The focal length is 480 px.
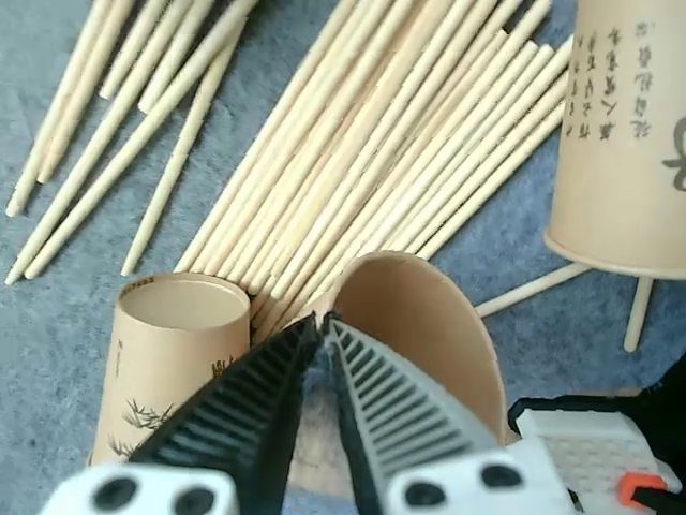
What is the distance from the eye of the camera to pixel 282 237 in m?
0.218

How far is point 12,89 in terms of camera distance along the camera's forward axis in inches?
8.08

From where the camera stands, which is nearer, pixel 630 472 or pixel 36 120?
pixel 36 120

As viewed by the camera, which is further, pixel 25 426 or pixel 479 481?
pixel 25 426

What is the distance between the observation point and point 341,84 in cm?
19.0

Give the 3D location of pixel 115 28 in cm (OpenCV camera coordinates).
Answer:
(-8.8, -8.8, 18.8)

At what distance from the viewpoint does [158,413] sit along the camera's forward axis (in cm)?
18.7

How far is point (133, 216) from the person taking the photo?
22.3 cm

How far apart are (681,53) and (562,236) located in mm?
65

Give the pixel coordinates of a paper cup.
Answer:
[429,323]

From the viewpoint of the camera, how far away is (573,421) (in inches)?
9.33

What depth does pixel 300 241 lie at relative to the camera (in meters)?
0.217

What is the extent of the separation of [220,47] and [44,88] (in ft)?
0.266

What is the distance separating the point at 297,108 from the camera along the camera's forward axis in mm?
194

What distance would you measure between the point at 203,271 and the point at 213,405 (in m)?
0.140

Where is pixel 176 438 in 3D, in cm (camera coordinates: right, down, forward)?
(-3.0, 3.3, 8.9)

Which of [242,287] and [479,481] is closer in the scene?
[479,481]

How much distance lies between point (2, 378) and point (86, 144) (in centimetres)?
15.0
